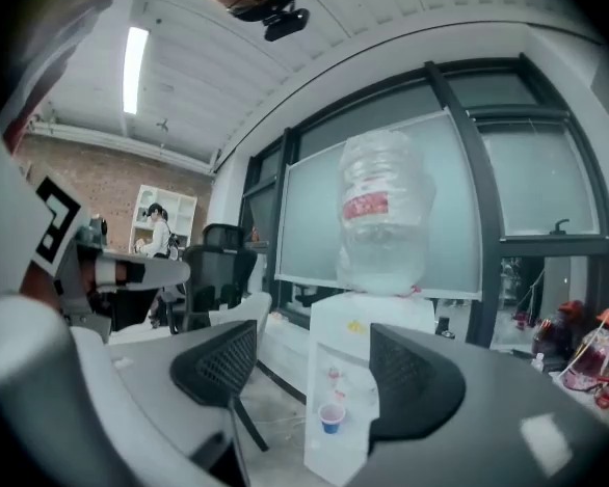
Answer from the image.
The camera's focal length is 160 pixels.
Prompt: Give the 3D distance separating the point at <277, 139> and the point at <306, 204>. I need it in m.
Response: My estimate is 1.213 meters.

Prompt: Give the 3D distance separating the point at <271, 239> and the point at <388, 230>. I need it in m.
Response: My estimate is 1.349 meters.

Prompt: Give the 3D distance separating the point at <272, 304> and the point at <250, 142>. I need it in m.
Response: My estimate is 2.207 meters.

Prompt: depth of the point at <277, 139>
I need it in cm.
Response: About 192.1 centimeters from the camera.

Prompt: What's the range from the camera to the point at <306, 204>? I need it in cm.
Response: Estimated at 144.6 centimeters.

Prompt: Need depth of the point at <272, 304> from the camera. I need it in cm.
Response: 153.5 centimeters or so.

